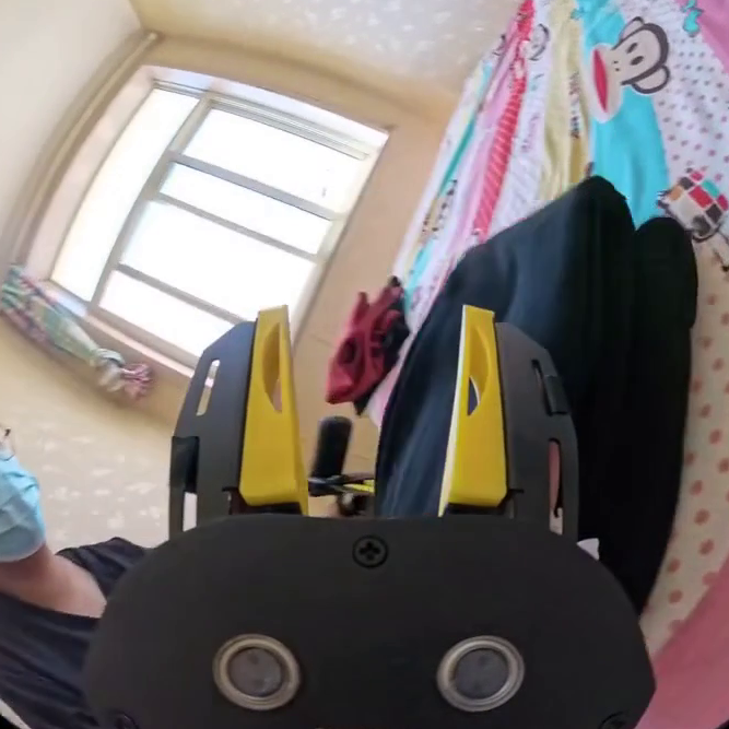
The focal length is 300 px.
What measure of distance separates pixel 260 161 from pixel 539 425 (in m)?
2.050

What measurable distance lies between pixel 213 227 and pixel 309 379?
1071 mm

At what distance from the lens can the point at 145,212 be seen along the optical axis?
1506 millimetres

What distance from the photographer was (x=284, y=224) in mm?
1590

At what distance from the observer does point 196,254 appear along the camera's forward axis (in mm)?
1567

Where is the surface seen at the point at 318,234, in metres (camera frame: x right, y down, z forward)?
(-0.268, -0.737, 1.613)

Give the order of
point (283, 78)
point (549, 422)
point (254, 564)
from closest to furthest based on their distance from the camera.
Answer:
point (254, 564), point (549, 422), point (283, 78)

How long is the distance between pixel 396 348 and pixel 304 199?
133.9cm

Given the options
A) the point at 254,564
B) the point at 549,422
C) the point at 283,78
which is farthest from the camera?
the point at 283,78

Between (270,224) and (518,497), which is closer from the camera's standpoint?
(518,497)

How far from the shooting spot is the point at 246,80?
1250mm

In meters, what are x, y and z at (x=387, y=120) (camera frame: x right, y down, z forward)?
(0.128, -1.368, 1.358)

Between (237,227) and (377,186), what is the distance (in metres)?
0.846

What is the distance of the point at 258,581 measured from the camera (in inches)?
1.77

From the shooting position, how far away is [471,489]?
0.064m

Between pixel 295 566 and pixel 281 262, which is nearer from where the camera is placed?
pixel 295 566

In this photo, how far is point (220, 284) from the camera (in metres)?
1.598

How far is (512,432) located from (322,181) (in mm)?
1892

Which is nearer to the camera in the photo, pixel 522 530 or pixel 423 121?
pixel 522 530

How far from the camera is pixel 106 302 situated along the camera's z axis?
5.049 ft

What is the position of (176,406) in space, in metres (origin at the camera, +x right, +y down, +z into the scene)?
(-1.032, 0.257, 1.499)

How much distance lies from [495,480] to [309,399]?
1554 millimetres

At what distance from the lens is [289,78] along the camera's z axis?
126.1 cm
